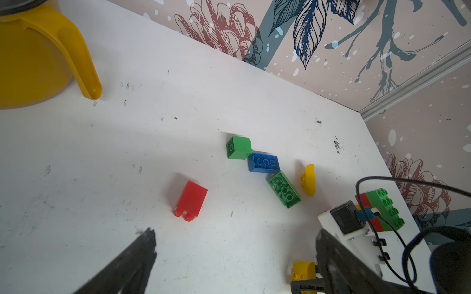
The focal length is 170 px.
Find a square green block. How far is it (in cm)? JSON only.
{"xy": [238, 146], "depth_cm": 31.0}
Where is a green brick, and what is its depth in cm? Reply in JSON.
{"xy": [282, 186], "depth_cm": 33.1}
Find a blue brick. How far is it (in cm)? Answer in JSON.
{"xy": [262, 162], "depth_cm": 33.5}
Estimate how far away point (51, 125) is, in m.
0.22
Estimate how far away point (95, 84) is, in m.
0.23
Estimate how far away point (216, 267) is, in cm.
23.4
